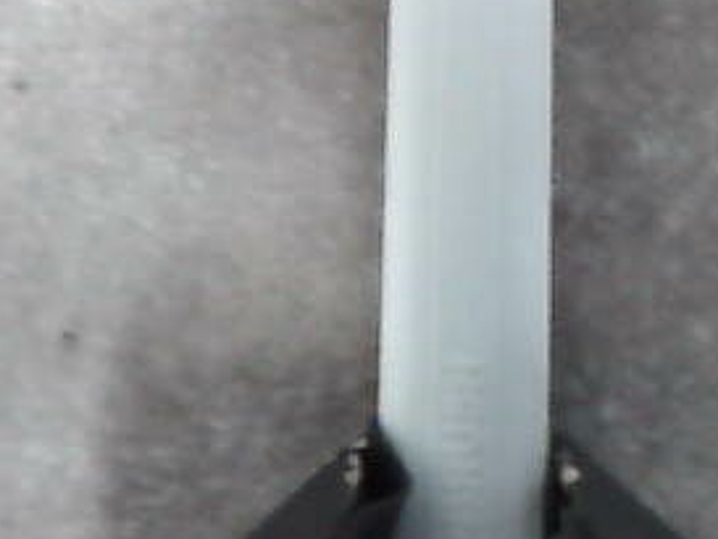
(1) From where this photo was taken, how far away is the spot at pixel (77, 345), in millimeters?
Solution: The spot at pixel (77, 345) sits about 141 millimeters away.
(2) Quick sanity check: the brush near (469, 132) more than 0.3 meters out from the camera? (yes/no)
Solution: No
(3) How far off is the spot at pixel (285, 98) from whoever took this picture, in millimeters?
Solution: I'd say 146 millimeters.
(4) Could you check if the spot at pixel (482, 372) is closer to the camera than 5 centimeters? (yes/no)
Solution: No
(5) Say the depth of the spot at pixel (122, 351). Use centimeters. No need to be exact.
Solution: 14 centimeters.
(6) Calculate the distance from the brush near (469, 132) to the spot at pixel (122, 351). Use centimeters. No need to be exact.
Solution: roughly 5 centimeters
